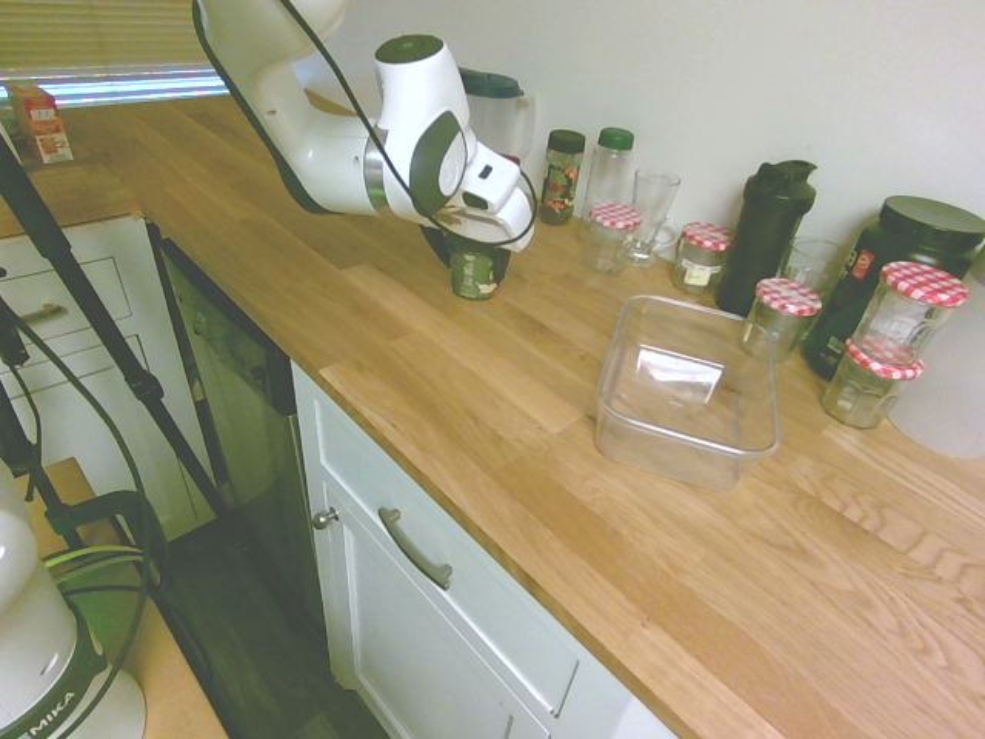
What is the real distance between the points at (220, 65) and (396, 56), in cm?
16.5
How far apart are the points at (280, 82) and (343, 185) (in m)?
0.104
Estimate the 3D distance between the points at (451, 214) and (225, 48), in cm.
35.6
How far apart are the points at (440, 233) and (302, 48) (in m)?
0.430
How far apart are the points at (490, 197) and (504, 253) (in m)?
0.132
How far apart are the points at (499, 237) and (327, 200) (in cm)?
22.6
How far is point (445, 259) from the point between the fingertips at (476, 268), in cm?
4.7
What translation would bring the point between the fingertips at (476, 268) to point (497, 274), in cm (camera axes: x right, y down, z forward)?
3.1, 1.5, -3.7
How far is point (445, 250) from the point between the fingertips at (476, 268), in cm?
5.3
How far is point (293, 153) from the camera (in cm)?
57.4
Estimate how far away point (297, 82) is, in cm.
54.4
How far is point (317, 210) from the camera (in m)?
0.634
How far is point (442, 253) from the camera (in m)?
0.866
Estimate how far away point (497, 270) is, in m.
0.831
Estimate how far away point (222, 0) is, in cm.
37.1
